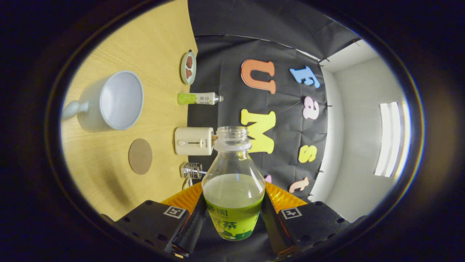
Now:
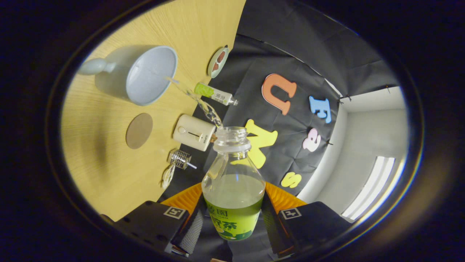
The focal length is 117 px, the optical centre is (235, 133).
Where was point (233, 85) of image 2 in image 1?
[214, 84]
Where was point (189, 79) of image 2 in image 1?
[167, 93]
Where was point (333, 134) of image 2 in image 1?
[328, 96]
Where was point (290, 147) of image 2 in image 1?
[292, 122]
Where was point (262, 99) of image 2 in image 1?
[246, 86]
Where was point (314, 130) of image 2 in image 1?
[308, 98]
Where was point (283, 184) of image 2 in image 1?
[301, 160]
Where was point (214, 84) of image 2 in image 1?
[195, 89]
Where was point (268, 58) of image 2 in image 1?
[233, 47]
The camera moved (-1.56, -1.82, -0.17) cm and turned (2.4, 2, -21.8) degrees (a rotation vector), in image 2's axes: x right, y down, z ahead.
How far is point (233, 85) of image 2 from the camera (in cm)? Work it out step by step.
In image 1: (214, 84)
Lens distortion: too large to triangulate
Estimated depth ≈ 68.7 cm
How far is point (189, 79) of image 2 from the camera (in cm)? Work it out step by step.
In image 1: (167, 93)
Lens distortion: too large to triangulate
Estimated depth ≈ 41.7 cm
